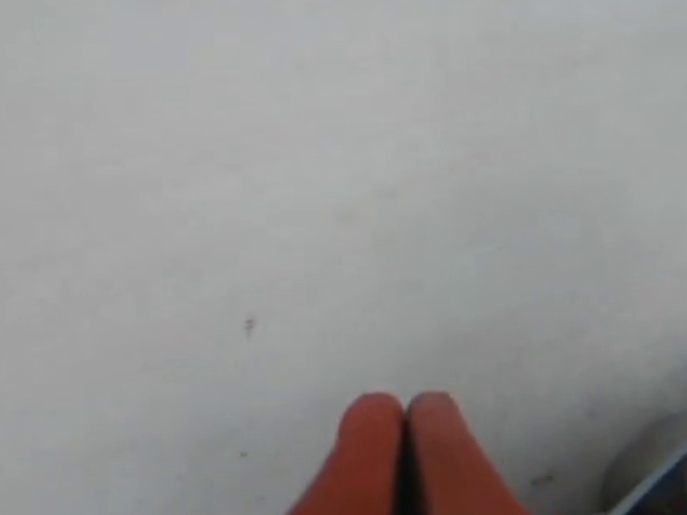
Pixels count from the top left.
<question>Determine whether pixel <424, 4> is positioned farther from the camera than pixel <386, 326>. Return a boolean.</question>
<answer>True</answer>
<question>Quick one: depth of pixel <319, 306>? Answer in mm.</question>
<answer>271</answer>
<question>Report the depth value at pixel <583, 26>. Answer in mm.</question>
<answer>381</answer>
<question>Depth estimate for pixel <58, 133>, please. Answer in mm.</question>
<answer>254</answer>
<question>what depth is pixel <403, 69> at
Answer in mm.</question>
<answer>323</answer>
<question>What's the range from the camera to pixel <157, 58>? Answer in mm.</question>
<answer>277</answer>
